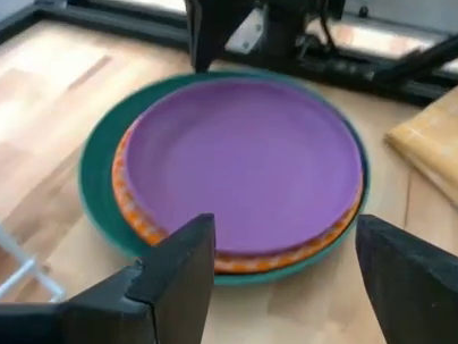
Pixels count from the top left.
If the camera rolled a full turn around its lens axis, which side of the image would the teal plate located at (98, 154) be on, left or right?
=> left
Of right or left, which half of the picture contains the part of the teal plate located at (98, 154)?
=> left
